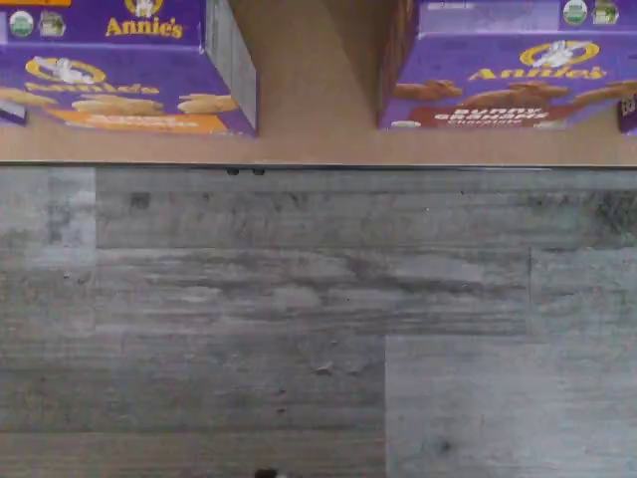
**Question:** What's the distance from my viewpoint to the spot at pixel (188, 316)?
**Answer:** approximately 0.517 meters

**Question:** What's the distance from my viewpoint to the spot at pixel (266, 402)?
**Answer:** approximately 0.516 meters

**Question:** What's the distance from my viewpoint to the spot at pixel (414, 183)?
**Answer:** approximately 0.516 meters

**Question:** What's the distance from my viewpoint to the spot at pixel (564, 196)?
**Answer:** approximately 0.516 meters

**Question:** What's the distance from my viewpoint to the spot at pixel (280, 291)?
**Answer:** approximately 0.517 meters

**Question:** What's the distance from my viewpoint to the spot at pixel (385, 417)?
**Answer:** approximately 0.516 meters

